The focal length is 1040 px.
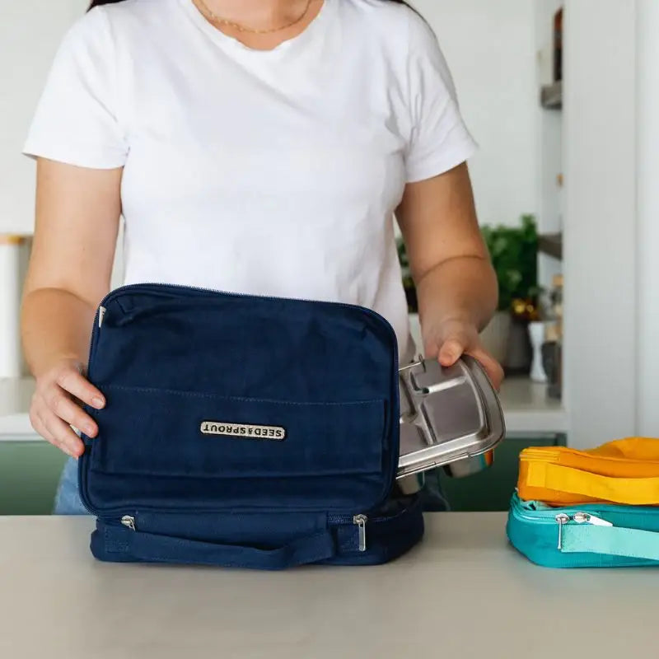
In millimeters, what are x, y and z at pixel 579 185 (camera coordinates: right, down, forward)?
(521, -300, 2168)

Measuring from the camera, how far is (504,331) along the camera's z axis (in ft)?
8.96

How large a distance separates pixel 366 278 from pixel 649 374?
0.97 meters

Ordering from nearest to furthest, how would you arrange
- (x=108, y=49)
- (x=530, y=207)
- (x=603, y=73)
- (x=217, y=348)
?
(x=217, y=348) < (x=108, y=49) < (x=603, y=73) < (x=530, y=207)

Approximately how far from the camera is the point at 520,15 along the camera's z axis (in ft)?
9.71

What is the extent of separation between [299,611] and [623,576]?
302mm

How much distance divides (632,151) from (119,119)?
1.26m

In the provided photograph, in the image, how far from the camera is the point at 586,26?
2.13m

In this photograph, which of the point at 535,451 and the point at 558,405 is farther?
the point at 558,405

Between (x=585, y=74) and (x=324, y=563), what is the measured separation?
1.48m

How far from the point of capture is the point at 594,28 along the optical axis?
2.12 m

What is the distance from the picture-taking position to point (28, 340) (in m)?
1.12

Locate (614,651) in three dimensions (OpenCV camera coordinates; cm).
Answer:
(21, 24, 76)

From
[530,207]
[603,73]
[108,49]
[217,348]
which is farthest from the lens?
[530,207]

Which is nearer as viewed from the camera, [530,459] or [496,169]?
[530,459]

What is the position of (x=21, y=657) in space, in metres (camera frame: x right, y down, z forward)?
(-0.23, 0.24, 0.76)

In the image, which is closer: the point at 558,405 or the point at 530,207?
the point at 558,405

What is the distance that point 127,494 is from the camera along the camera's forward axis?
929 mm

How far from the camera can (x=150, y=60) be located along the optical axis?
1.19 m

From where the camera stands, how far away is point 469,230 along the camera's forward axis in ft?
4.30

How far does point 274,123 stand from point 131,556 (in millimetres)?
518

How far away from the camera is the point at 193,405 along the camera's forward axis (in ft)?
3.05

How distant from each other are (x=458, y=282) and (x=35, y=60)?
2051 mm
